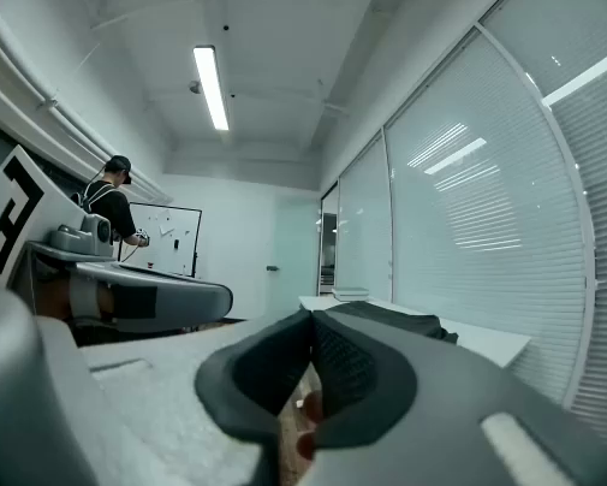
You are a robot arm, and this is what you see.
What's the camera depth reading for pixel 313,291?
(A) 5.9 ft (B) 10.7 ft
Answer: B
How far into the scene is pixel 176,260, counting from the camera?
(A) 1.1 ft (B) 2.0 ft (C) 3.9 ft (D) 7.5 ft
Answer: D
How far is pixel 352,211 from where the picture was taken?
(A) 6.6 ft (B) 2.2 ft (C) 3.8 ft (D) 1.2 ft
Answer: A
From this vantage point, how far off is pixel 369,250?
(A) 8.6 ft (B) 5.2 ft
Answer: B
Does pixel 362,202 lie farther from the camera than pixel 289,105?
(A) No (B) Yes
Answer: A
